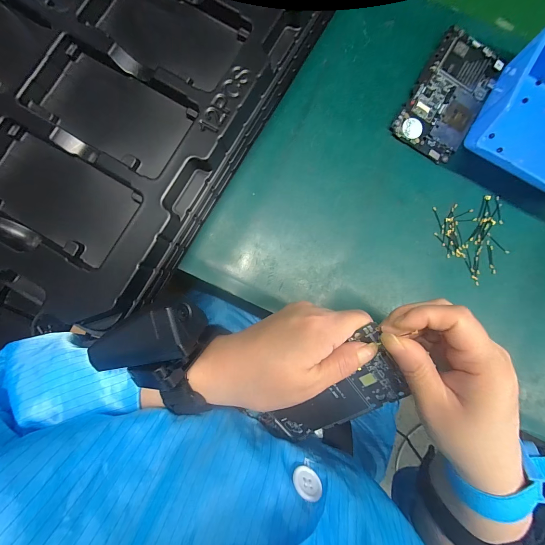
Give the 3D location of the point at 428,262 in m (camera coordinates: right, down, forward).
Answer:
(0.150, -0.010, 0.260)

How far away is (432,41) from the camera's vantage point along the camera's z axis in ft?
0.893

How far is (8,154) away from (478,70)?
1.451ft

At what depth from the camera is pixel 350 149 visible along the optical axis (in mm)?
268

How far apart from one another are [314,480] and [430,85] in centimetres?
35.6

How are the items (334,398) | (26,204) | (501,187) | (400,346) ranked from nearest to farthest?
(400,346), (334,398), (26,204), (501,187)

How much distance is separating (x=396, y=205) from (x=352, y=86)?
0.428 ft

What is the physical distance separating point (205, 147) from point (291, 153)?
0.090m

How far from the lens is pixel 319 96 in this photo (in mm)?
272

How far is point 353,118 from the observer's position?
10.68 inches

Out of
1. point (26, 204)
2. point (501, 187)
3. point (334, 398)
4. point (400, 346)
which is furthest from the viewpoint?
point (501, 187)

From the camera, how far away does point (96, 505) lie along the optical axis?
0.126 metres

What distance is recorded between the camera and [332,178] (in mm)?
265

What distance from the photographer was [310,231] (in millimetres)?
261

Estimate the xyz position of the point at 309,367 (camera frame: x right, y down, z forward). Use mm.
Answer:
(22, 56, 160)

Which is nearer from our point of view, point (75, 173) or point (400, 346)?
point (400, 346)

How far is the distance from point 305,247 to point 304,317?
0.104m

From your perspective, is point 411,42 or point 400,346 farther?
point 411,42

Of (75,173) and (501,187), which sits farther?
(501,187)

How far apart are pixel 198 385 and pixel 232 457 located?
0.046 meters

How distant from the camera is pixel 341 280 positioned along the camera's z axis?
258 mm

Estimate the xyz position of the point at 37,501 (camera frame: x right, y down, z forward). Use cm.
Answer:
(-9.6, 9.3, 11.0)

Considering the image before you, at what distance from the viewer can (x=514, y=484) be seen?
159 millimetres
